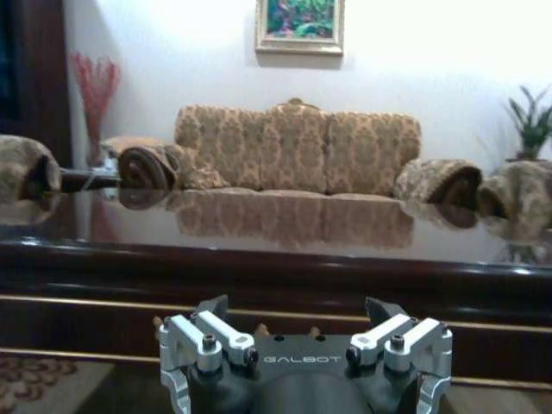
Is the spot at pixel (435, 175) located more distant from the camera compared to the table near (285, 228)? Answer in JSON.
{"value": true}
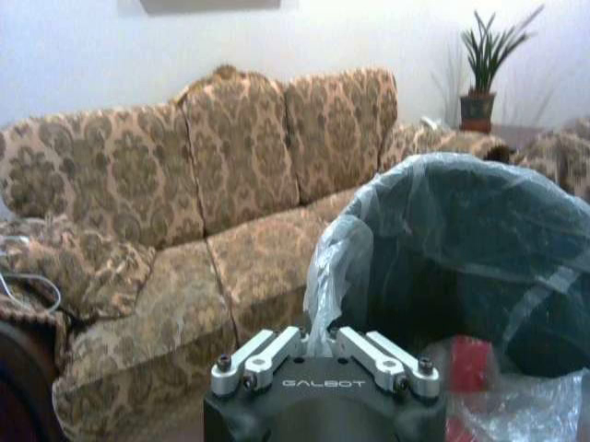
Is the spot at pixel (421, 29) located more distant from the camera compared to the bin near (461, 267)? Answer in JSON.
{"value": true}
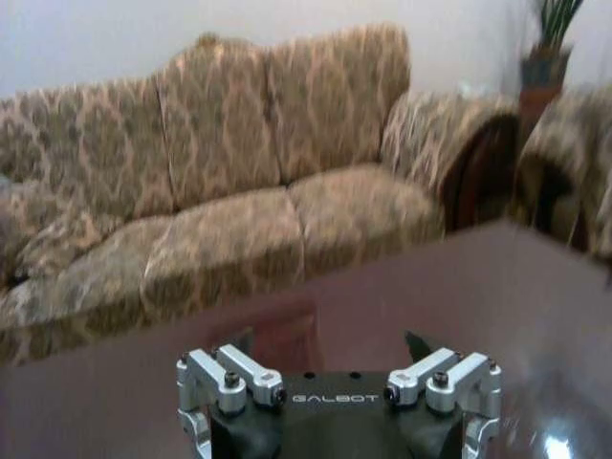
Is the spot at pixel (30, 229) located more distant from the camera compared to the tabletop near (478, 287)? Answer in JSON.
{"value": true}
